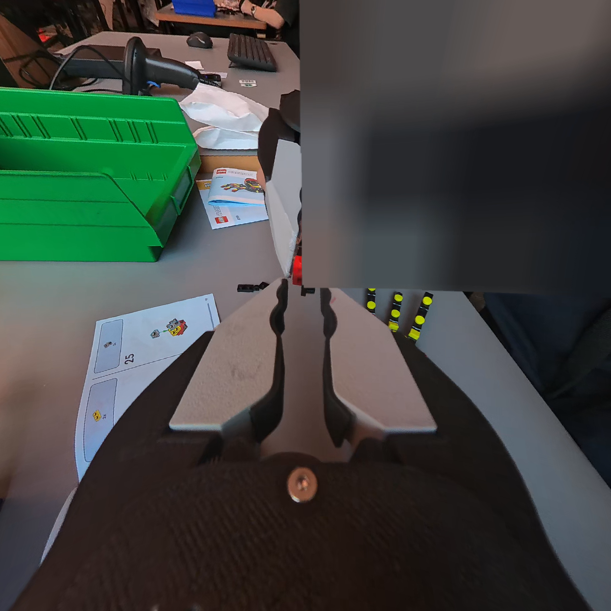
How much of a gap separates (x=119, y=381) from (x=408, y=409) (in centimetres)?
21.3

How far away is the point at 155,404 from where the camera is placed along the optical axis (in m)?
0.07

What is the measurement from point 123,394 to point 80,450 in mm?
38

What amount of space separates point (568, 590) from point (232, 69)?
108.8 centimetres

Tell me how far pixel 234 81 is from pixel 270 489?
92.6 centimetres

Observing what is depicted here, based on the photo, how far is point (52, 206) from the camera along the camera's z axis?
0.22 m

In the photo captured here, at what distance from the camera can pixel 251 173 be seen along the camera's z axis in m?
0.42

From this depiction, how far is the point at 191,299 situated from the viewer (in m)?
0.26

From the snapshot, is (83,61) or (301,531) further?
(83,61)

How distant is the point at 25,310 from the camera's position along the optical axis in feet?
0.77

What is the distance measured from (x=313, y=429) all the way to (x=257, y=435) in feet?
0.43

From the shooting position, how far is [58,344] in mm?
217

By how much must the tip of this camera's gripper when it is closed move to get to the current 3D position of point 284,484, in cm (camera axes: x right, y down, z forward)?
(-0.4, 5.0, -10.2)

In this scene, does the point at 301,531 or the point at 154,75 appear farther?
the point at 154,75

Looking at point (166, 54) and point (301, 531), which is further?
point (166, 54)

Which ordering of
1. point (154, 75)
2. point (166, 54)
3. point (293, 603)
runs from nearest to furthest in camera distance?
point (293, 603)
point (154, 75)
point (166, 54)

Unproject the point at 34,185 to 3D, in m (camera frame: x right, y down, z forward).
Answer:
(-0.215, -0.095, 0.204)

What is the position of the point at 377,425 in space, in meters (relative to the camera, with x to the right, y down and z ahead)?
(0.018, 0.030, 0.064)

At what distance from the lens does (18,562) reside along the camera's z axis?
0.14 m

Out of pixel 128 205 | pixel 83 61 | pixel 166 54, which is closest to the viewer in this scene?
pixel 128 205

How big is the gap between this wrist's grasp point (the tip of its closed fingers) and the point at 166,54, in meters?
1.16

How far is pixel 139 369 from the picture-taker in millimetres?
203

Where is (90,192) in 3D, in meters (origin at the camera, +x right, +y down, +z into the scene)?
(-0.176, -0.093, 0.210)

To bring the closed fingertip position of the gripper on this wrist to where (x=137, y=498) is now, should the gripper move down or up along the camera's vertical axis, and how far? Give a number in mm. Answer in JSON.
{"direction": "down", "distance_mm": 53}

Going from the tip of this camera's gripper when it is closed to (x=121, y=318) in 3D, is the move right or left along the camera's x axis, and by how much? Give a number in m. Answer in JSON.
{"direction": "left", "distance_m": 0.171}

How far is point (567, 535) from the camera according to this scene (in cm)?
15.9

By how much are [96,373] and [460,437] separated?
9.59 inches
